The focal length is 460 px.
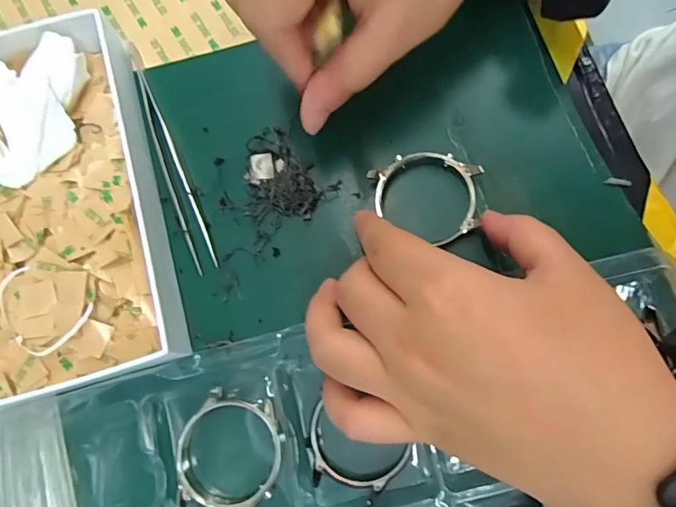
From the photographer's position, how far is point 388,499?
193 millimetres

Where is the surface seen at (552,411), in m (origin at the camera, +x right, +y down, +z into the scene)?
(0.063, 0.046, 0.127)

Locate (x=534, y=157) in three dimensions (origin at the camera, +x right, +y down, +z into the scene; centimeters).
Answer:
(9.8, -4.7, 21.9)

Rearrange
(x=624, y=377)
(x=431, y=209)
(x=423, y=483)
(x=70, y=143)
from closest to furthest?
(x=624, y=377) < (x=423, y=483) < (x=431, y=209) < (x=70, y=143)

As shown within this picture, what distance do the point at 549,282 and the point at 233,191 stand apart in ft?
0.52

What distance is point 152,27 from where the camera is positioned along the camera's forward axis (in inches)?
10.47

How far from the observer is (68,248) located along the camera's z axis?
234mm

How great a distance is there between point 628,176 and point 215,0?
0.768ft

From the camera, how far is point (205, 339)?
0.23 m

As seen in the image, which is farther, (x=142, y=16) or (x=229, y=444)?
(x=142, y=16)

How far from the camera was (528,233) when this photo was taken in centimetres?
17.9

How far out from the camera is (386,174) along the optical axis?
0.22 meters

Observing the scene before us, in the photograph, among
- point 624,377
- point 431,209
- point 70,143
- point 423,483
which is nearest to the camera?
point 624,377

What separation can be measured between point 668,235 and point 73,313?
28.1cm

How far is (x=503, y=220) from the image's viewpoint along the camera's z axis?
190 millimetres

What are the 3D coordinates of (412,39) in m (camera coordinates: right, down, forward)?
(0.033, -0.090, 0.195)

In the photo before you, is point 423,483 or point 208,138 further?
point 208,138

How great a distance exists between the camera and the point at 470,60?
23.8 cm

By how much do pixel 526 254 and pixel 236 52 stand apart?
0.19 m

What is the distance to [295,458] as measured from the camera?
194 mm

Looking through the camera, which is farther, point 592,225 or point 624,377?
point 592,225

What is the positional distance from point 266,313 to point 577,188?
162 mm

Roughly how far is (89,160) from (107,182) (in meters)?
0.02
